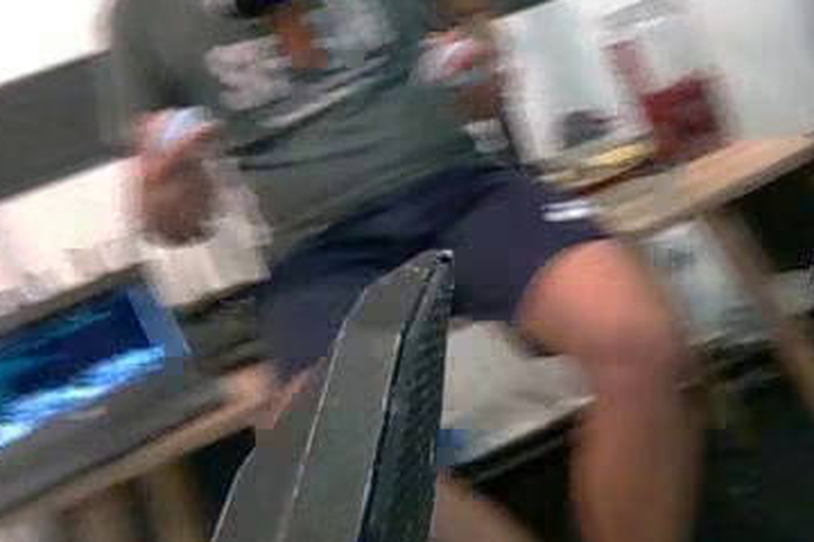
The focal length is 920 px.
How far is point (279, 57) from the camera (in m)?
1.04
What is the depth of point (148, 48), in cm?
103.0
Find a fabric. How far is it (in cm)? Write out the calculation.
Pixel: (503, 222)
Endpoints: (263, 300), (594, 216)
Size in the image = sqrt((594 - 263)**2 + (300 - 216)**2) = 341 px
Physical size ~ 37.0 cm
Depth = focal length * physical size / size in the image = 920 * 37.0 / 341 = 99.8 cm
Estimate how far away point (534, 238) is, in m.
0.95
